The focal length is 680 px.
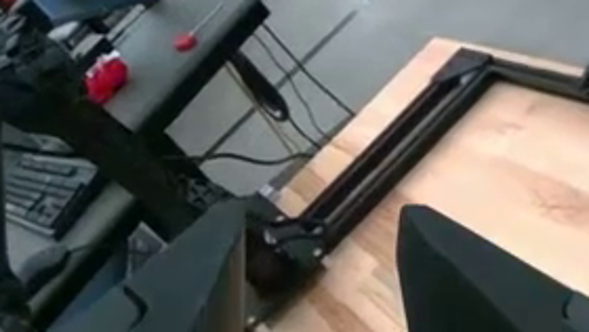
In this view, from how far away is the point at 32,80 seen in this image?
21.93 inches

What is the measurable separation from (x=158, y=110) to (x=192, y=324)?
1116mm

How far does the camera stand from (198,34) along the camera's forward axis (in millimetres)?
1248

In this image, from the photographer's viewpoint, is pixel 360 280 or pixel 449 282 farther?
pixel 360 280

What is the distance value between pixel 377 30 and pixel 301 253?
8.212 feet

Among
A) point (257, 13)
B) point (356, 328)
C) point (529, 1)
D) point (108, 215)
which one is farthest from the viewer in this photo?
point (529, 1)

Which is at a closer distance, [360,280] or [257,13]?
[360,280]

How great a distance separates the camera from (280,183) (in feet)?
3.454

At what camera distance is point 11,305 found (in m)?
0.473

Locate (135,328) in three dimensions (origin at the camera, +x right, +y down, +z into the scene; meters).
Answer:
(-0.015, 0.016, 0.067)

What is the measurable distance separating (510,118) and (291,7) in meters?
3.295

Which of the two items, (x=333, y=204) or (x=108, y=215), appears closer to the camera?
(x=333, y=204)

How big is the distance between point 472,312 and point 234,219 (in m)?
0.035

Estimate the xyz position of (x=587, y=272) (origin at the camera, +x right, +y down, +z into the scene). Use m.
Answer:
(0.254, 0.091, 0.617)

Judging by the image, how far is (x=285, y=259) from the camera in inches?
32.52

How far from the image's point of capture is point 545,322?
0.070 metres

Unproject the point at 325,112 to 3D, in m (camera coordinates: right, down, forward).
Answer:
(0.127, -0.232, 2.941)

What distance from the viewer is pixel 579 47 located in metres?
2.275

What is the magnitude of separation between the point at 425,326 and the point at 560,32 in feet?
8.200

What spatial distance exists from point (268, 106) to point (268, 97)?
0.075 ft

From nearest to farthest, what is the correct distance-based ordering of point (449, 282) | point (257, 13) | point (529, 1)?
point (449, 282) → point (257, 13) → point (529, 1)

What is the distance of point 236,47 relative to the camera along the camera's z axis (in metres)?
1.243

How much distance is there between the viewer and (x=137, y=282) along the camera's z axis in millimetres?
78
